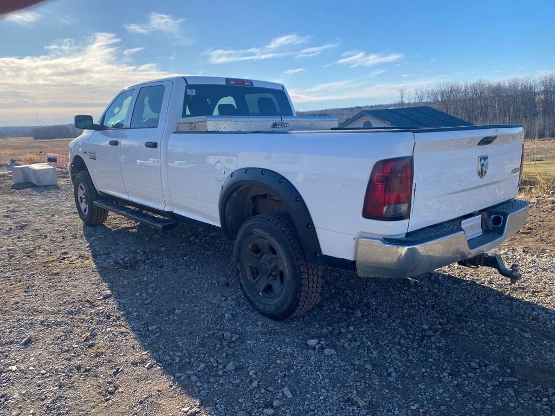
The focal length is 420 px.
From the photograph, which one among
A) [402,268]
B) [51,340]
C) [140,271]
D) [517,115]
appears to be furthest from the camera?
[517,115]

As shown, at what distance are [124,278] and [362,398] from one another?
9.81 ft

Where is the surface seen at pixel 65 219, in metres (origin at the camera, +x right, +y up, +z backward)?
(-3.81, -0.20, -7.55)

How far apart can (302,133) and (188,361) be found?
1870 millimetres

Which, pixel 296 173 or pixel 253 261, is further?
pixel 253 261

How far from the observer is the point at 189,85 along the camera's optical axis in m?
4.86

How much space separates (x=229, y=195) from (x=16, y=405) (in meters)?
2.12

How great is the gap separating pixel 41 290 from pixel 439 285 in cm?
402

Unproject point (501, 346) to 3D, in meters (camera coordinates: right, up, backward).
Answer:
(1.62, -1.01, -3.05)

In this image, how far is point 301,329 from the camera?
3391 mm

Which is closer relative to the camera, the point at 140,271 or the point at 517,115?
the point at 140,271

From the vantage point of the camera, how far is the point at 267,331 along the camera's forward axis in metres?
3.38

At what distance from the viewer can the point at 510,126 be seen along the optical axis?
350cm

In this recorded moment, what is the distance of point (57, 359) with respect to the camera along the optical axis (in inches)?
122

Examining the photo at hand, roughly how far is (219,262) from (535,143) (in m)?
37.0

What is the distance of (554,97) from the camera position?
189 feet

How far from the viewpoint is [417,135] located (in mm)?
2643

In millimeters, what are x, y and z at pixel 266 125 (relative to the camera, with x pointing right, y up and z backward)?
(-117, 911, -4668)

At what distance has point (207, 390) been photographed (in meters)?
2.70

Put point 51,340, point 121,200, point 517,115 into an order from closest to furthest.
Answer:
point 51,340 < point 121,200 < point 517,115

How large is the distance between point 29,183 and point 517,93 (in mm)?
67161

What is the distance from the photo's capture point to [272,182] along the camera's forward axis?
3.24 meters

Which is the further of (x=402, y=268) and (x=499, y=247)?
(x=499, y=247)
